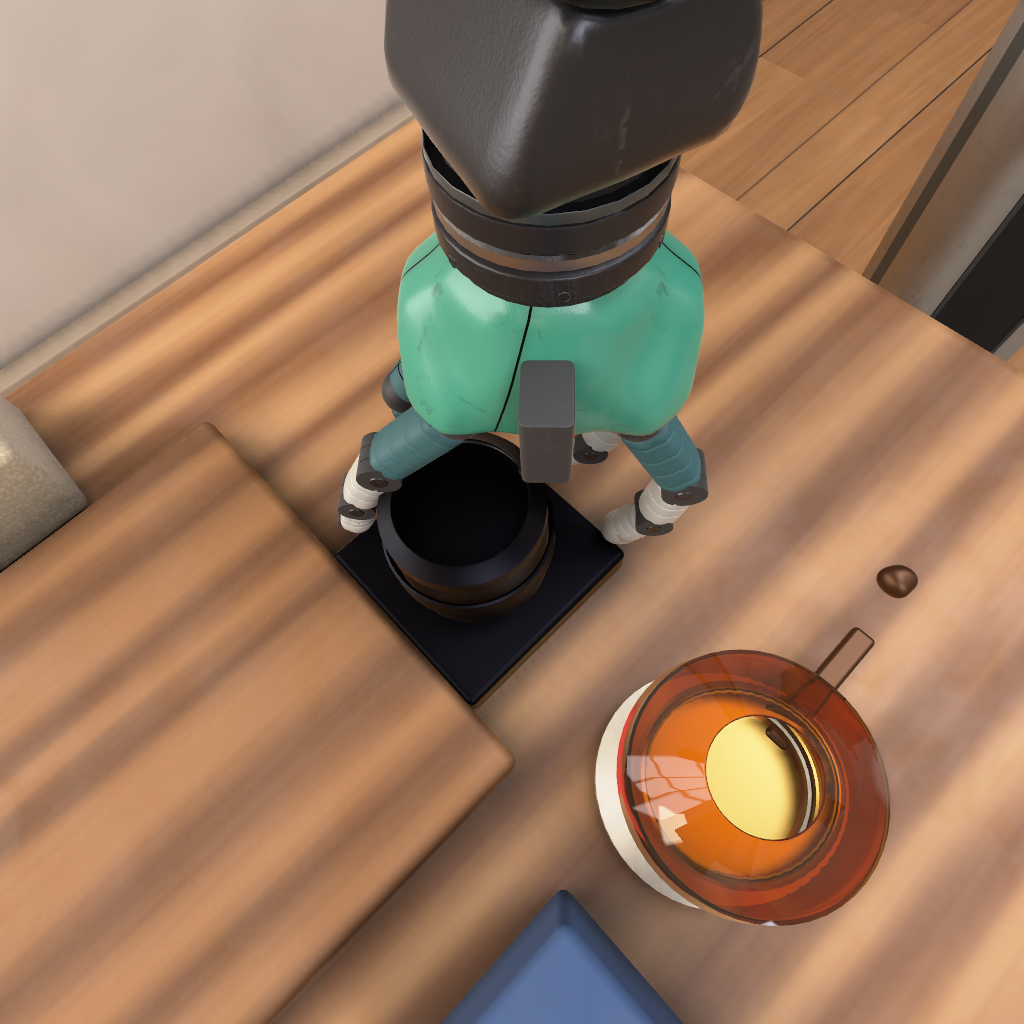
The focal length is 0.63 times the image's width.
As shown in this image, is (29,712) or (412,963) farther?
(29,712)

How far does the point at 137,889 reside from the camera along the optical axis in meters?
0.26

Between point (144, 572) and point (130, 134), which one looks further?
point (130, 134)

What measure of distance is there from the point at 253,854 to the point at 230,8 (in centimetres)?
135.3

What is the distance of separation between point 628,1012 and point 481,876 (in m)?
0.11

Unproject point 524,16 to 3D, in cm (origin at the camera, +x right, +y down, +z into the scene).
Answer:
(0.2, -7.9, 10.4)

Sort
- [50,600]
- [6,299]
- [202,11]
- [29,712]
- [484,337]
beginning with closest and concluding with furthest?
[484,337]
[29,712]
[50,600]
[202,11]
[6,299]

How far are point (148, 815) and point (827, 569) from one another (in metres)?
0.32

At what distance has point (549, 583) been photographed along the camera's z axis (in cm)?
30.3

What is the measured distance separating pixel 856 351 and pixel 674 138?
288 millimetres

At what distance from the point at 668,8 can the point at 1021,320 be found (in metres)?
0.89

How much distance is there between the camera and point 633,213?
14.0 centimetres

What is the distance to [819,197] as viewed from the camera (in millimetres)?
1400

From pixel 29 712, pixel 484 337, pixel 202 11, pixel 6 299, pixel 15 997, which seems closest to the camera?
pixel 484 337

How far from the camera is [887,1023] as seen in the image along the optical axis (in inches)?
9.62

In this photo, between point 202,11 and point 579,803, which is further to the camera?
point 202,11

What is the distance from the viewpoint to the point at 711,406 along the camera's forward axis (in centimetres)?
35.6

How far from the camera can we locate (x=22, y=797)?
0.28 meters

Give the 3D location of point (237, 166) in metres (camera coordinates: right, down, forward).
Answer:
(-0.542, -0.682, 1.296)

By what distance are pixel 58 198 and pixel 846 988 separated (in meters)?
1.43

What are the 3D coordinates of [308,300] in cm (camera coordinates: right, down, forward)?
(-12.6, -13.1, 40.5)

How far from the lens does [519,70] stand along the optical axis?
108 mm

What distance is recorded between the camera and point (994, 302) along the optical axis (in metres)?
0.74
